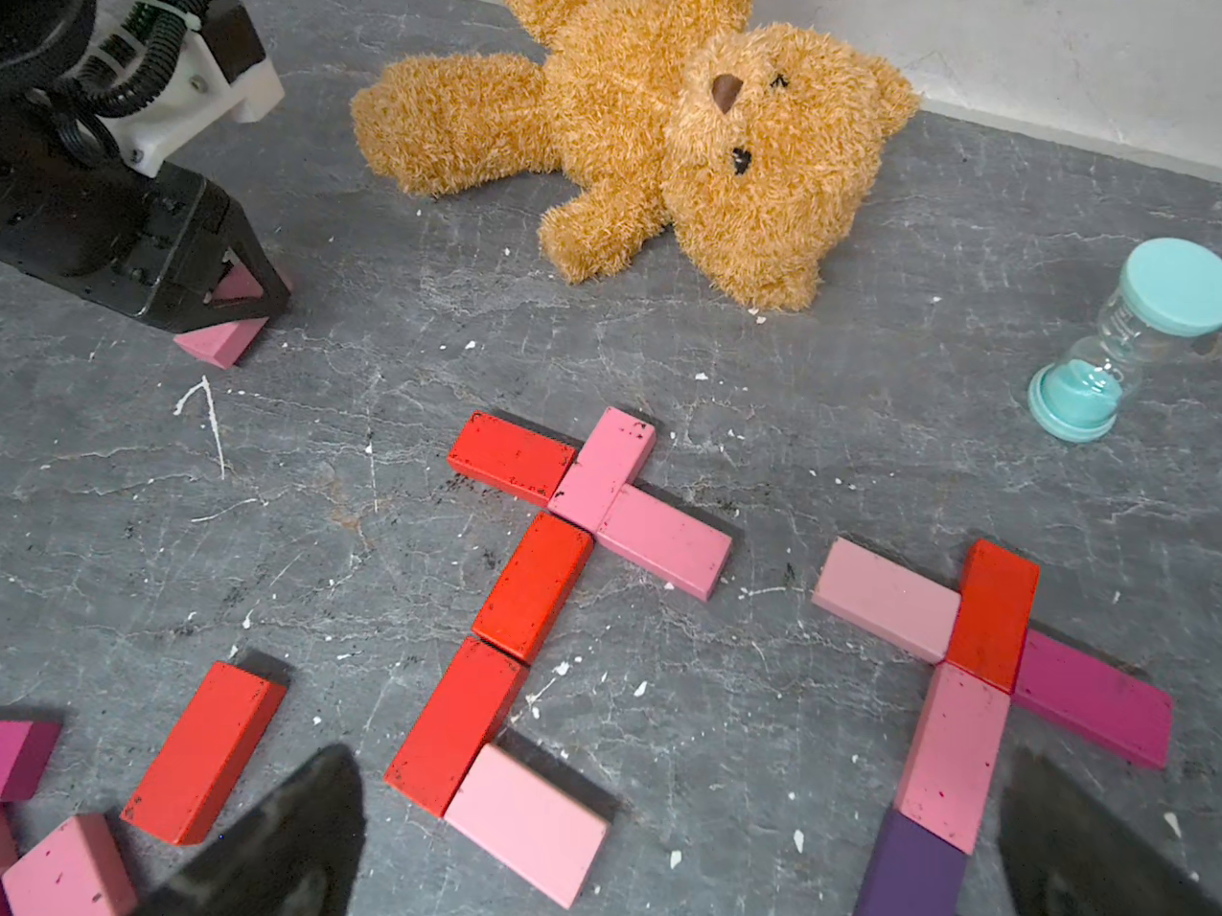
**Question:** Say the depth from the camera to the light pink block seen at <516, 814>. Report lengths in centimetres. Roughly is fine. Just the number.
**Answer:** 26

